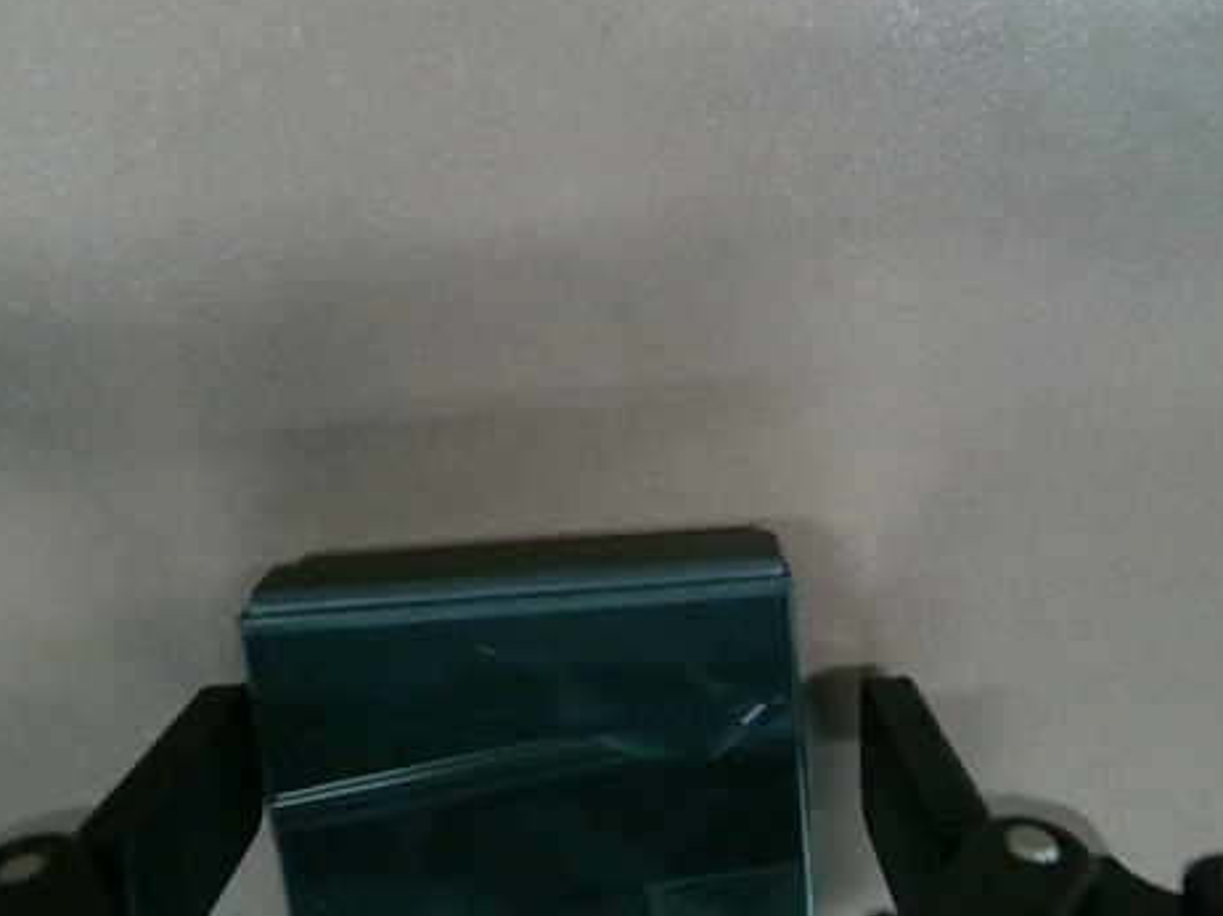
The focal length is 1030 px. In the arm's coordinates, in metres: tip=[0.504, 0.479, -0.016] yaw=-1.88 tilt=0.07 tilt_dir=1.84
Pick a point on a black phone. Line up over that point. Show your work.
Black phone: pixel (522, 750)
Where the gripper would land: (561, 700)
Gap right in the picture ≈ -0.001 m
Gap up in the picture ≈ 0.012 m, after correcting for the viewing angle (in raw pixels, the point is below the landing spot)
Picture right, in the arm's axes = (cos(yaw), sin(yaw)) = (cos(-1.88), sin(-1.88)) = (-0.304, -0.953)
Picture up, in the arm's axes = (-sin(yaw), cos(yaw)) = (0.953, -0.304)
Move = gap right * picture right + gap up * picture up = -0.001 * (-0.304, -0.953) + 0.012 * (0.953, -0.304) = (0.012, -0.003) m
Goal = tip + move = (0.504, 0.479) + (0.012, -0.003) = (0.516, 0.476) m
Length of the move = sqrt(0.012^2 + (-0.003)^2) = 0.012 m
Lined up before the move (within 0.02 m)? 0.012 < 0.02, so yes
